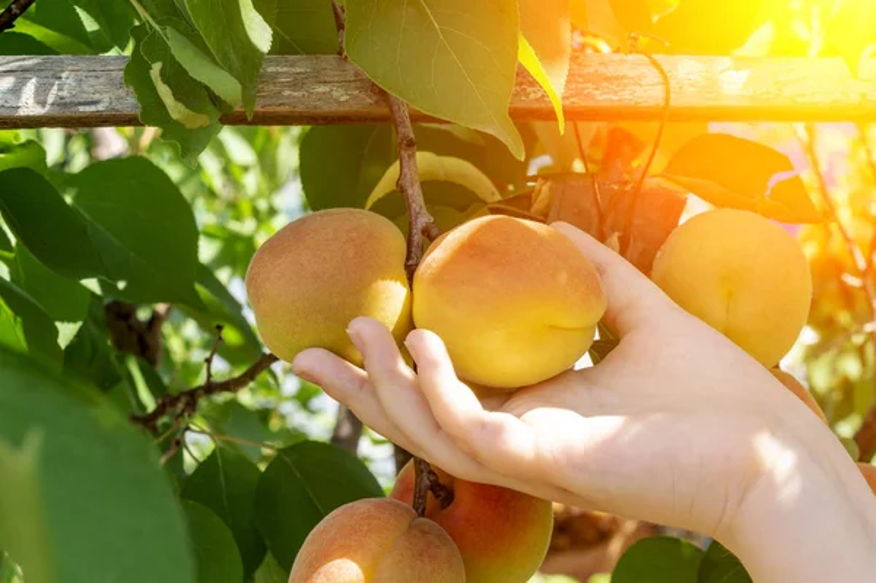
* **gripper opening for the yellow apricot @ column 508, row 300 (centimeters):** 5.0
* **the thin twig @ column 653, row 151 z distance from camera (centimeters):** 45.7
